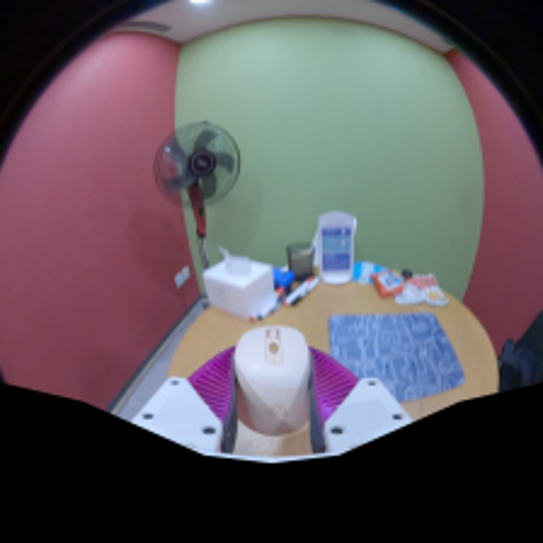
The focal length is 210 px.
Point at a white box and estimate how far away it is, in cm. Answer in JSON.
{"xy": [248, 294], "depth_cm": 47.8}
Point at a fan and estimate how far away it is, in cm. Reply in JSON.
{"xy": [199, 158], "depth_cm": 82.0}
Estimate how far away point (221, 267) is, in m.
0.557
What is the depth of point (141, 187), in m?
1.065
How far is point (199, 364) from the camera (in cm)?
37.5
